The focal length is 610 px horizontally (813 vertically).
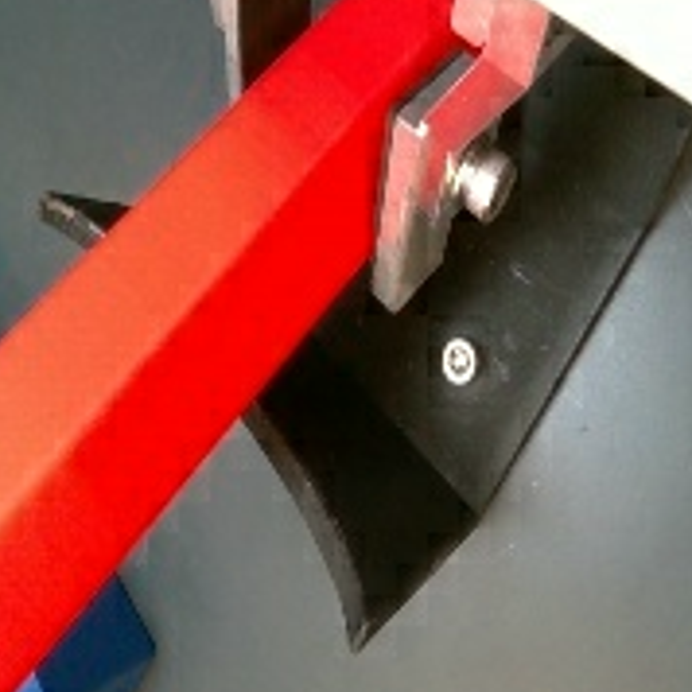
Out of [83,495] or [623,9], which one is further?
[83,495]

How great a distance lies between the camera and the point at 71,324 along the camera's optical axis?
11.1 cm

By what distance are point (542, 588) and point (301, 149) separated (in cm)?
11.6

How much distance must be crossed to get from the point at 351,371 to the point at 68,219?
0.090m

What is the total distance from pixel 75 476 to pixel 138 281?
0.094 feet

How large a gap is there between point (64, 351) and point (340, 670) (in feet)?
0.449

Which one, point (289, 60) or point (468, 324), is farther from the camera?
point (468, 324)

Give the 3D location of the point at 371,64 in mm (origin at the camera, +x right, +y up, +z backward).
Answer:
(6, 47, -135)

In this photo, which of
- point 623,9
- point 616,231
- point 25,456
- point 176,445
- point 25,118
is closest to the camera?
point 623,9

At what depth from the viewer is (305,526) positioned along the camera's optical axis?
8.34 inches

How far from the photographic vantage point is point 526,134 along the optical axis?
164mm

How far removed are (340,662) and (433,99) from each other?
5.77 inches

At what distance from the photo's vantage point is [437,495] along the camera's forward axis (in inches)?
6.66

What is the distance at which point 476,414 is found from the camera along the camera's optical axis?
0.574 ft

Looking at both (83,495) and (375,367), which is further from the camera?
(375,367)

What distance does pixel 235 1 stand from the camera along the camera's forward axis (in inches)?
5.30

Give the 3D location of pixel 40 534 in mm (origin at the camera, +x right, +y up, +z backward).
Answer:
(-53, -25, -102)

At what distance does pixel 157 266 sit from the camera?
0.367 feet

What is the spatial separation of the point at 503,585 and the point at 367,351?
0.210 ft

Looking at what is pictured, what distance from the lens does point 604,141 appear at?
0.148 metres

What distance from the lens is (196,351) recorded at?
4.49 inches

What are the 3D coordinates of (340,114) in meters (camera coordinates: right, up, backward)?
(-0.001, 0.036, -0.125)

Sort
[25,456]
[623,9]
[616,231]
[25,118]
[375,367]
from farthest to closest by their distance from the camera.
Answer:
1. [25,118]
2. [375,367]
3. [616,231]
4. [25,456]
5. [623,9]
